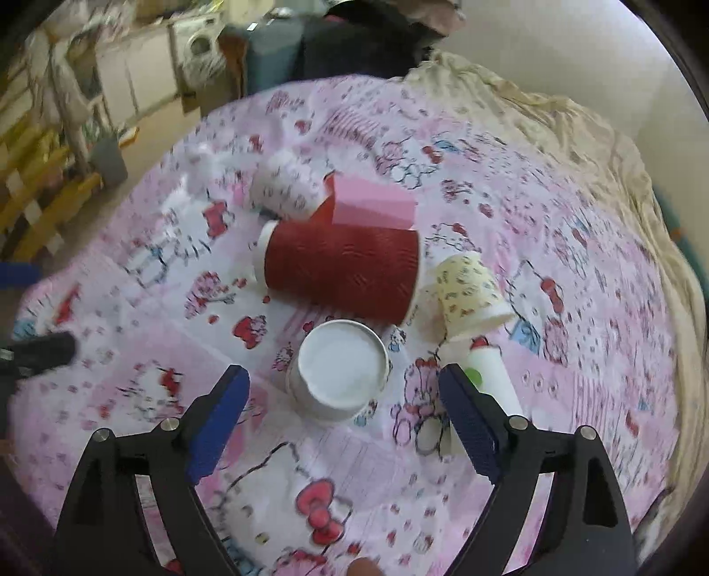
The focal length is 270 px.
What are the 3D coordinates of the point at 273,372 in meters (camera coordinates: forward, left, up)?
(0.216, 0.058, -0.065)

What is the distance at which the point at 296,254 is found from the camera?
20.4 cm

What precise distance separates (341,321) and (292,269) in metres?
0.07

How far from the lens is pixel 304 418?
7.92 inches

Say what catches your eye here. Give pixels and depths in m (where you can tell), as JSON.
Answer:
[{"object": "big red ribbed cup", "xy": [341, 270], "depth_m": 0.199}, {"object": "pale yellow cup", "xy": [465, 288], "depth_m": 0.220}, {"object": "crumpled beige blanket", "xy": [597, 146]}]

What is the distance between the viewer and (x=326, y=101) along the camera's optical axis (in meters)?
0.40

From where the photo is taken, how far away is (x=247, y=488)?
6.15 inches

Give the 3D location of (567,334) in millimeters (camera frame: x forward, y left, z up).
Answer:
(261, -291, -52)

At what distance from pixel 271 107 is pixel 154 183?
0.722 ft

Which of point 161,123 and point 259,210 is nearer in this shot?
point 259,210

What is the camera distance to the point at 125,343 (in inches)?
7.64

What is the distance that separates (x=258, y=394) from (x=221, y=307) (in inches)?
3.42

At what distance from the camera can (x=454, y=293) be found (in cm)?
22.8

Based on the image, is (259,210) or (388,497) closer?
(388,497)

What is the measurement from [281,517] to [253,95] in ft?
1.82

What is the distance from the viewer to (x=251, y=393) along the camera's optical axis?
8.02 inches

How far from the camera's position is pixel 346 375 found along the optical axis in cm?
14.7

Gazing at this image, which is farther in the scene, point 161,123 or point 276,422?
point 161,123
